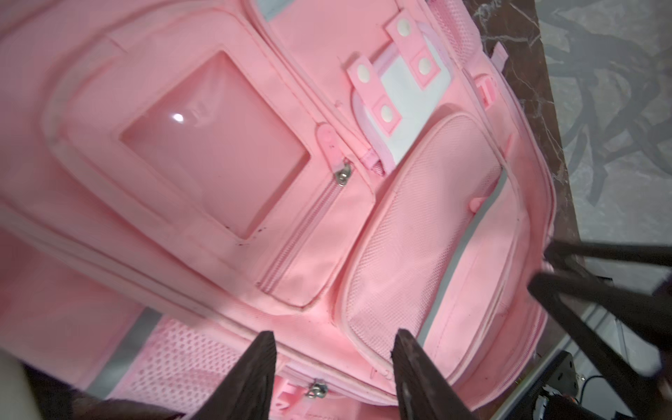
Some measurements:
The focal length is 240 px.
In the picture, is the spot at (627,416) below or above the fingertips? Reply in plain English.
In the picture, the spot at (627,416) is below the fingertips.
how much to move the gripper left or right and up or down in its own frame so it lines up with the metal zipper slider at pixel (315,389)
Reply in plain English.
The in-plane displacement from the gripper axis to the metal zipper slider at pixel (315,389) amounts to 1.2 cm to the left and 8.1 cm down.
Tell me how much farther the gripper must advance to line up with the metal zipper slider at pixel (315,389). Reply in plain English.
The gripper's remaining advance to be level with the metal zipper slider at pixel (315,389) is 2.6 cm.
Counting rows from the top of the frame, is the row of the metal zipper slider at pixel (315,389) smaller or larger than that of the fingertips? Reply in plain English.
The row number is larger for the metal zipper slider at pixel (315,389).
